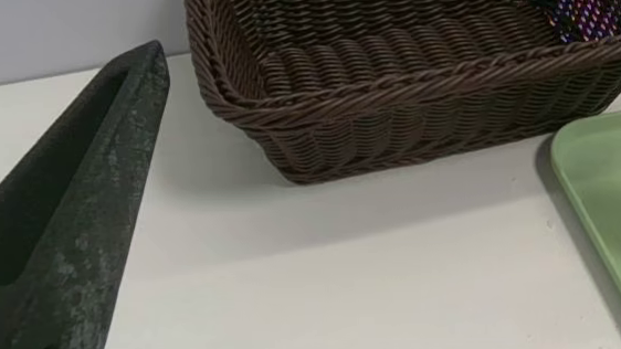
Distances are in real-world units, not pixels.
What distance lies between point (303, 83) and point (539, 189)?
183 mm

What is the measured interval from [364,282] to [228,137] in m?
0.153

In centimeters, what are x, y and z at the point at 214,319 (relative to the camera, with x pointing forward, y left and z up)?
(40.9, 5.1, -7.8)

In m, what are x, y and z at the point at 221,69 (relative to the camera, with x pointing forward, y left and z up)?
(0.400, 0.049, 0.059)

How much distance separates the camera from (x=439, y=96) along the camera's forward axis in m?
0.384

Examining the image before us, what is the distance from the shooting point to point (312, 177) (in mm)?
454

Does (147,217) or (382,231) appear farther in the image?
(147,217)

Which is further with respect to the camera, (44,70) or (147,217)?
(44,70)

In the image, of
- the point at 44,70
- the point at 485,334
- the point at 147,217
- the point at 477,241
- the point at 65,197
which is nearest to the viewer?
the point at 65,197

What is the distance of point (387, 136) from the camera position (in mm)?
425

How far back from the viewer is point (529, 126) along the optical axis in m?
0.453

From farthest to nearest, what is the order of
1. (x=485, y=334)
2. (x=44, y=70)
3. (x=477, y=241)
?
(x=44, y=70) > (x=477, y=241) > (x=485, y=334)

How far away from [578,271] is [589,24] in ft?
0.622

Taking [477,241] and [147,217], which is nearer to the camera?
[477,241]

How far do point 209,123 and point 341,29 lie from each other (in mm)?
126

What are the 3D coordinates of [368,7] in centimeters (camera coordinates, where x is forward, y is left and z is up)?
(53.9, -4.5, 12.9)

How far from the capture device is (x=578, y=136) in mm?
455

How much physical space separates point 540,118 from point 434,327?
6.02 inches

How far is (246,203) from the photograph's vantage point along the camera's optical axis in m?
0.461

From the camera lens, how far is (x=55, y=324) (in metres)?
0.083

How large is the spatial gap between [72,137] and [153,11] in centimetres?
46.8

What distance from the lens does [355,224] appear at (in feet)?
1.442

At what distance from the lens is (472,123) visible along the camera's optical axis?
431 millimetres
